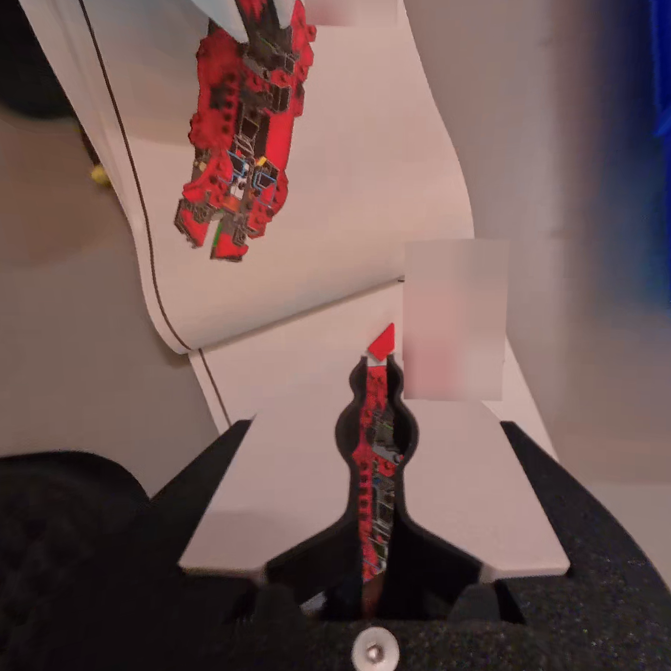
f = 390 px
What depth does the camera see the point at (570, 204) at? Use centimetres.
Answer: approx. 15.2 centimetres
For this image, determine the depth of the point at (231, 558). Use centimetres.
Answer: approx. 6.3 centimetres
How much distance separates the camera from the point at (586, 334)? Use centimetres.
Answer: approx. 14.4 centimetres
